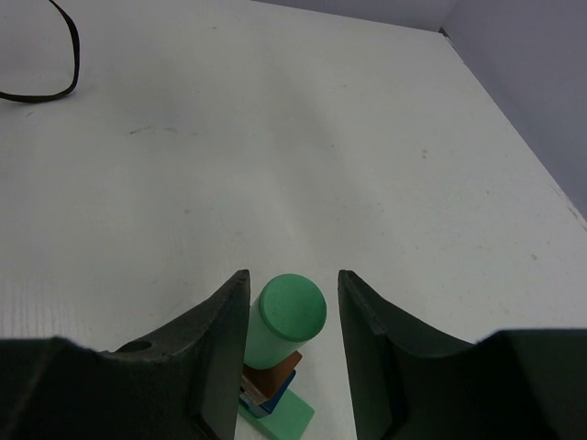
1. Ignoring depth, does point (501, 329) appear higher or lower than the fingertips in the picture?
Point (501, 329) is lower in the picture.
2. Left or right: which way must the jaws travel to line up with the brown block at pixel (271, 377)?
Relative to the end effector, the brown block at pixel (271, 377) falls on the left.
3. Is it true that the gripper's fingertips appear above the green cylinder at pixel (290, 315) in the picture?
Yes.
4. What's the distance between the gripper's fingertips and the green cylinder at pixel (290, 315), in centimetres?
The distance separating the green cylinder at pixel (290, 315) from the fingertips is 2.0 centimeters.
